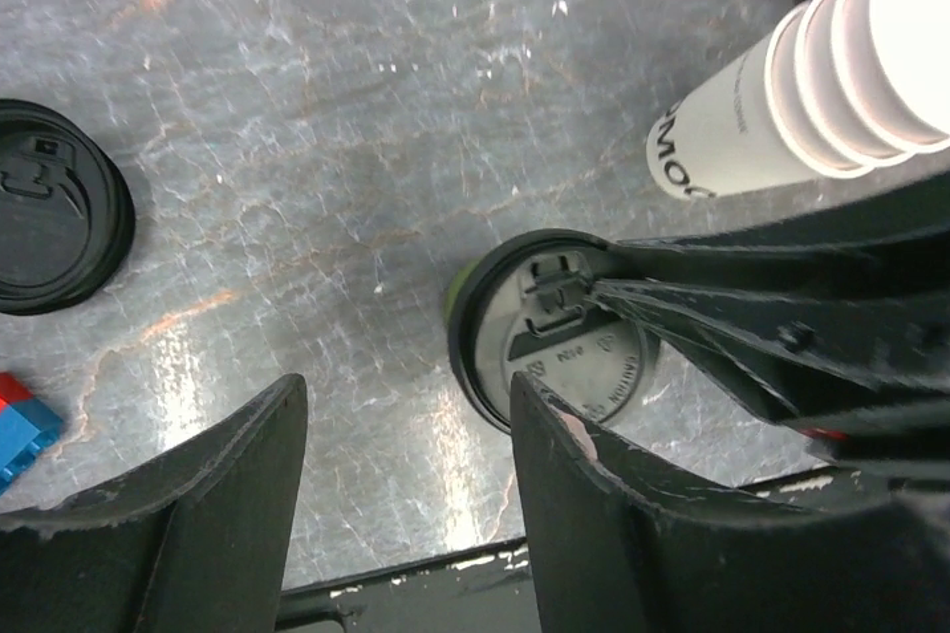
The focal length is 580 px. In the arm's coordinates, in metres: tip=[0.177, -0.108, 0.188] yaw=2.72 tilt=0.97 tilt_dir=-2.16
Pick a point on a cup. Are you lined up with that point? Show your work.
Cup: pixel (719, 149)
Where the gripper would land, going straight down: (332, 369)
Gap right in the image ≈ 0.209 m
Gap up in the image ≈ 0.121 m
Image right, in the arm's axes = (cos(yaw), sin(yaw)) = (cos(2.72), sin(2.72)) = (-0.912, 0.409)
Image up, in the arm's axes = (-sin(yaw), cos(yaw)) = (-0.409, -0.912)
Move = gap right · image right + gap up · image up = 0.209 · (-0.912, 0.409) + 0.121 · (-0.409, -0.912) = (-0.240, -0.025) m
Target = tip + move = (0.177, -0.108) + (-0.240, -0.025) = (-0.063, -0.133) m
Length of the move = √((-0.240)² + (-0.025)²) = 0.241 m
Lined up (within 0.02 m)? 0.241 ≥ 0.02, so no
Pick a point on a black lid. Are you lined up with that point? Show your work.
Black lid: pixel (16, 211)
Where the gripper would land, going straight down: (332, 369)
Gap right in the image ≈ -0.149 m
Gap up in the image ≈ 0.075 m
Image right, in the arm's axes = (cos(yaw), sin(yaw)) = (cos(2.72), sin(2.72)) = (-0.912, 0.409)
Image up, in the arm's axes = (-sin(yaw), cos(yaw)) = (-0.409, -0.912)
Move = gap right · image right + gap up · image up = -0.149 · (-0.912, 0.409) + 0.075 · (-0.409, -0.912) = (0.105, -0.129) m
Target = tip + move = (0.177, -0.108) + (0.105, -0.129) = (0.282, -0.237) m
Length of the move = √(0.105² + (-0.129)²) = 0.166 m
Lined up (within 0.02 m)? 0.166 ≥ 0.02, so no
